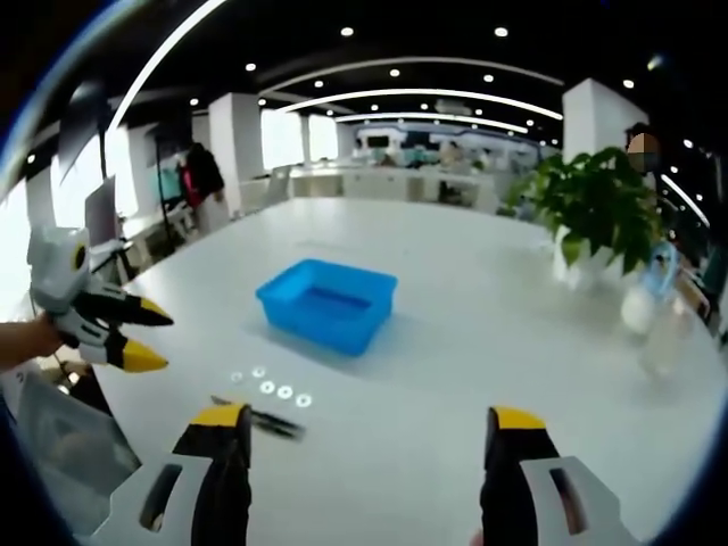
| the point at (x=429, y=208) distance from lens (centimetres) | 90.8 |
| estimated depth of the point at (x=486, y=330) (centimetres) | 31.5 |
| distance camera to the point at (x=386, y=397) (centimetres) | 23.5 |
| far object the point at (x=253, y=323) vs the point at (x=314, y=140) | point at (x=314, y=140) |
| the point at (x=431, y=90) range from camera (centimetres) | 304.1 |
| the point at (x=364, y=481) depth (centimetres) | 15.8 |
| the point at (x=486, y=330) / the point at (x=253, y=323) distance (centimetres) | 34.5 |
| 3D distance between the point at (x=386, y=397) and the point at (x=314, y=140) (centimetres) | 567.5 |
